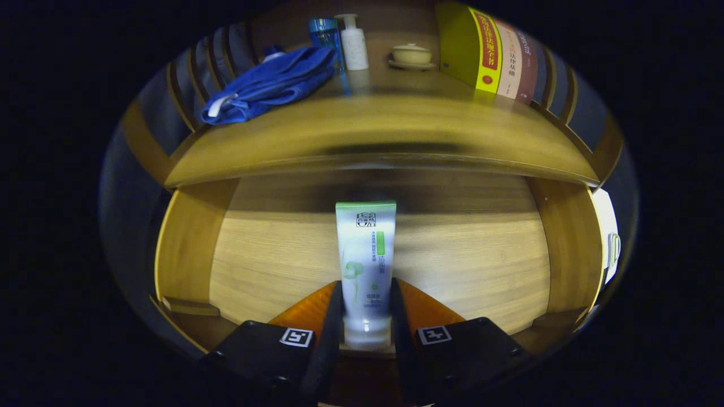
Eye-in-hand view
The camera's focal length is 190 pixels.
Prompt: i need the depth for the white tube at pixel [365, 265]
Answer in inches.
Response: 5 inches

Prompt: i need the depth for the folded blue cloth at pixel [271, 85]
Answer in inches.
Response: 6 inches

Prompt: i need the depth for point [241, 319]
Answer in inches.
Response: 7 inches

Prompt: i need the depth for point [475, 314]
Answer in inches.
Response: 6 inches

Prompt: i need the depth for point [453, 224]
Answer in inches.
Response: 9 inches

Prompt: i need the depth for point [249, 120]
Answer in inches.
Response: 7 inches

